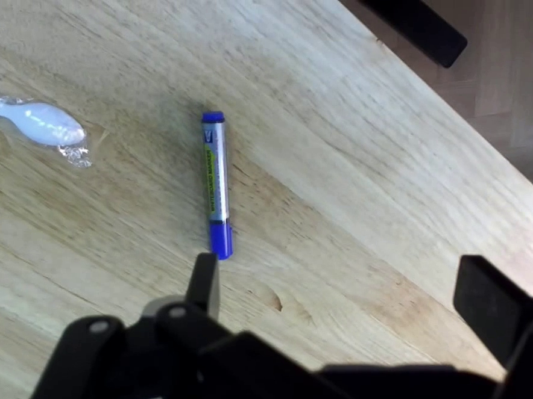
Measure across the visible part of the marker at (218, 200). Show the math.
True size: about 12.8 cm
Edges: (212, 112), (222, 259)
Size in pixels = sqrt((222 - 212)^2 + (259 - 112)^2) = 147 px
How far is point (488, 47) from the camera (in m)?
1.026
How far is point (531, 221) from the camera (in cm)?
41.7
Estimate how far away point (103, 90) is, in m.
0.348
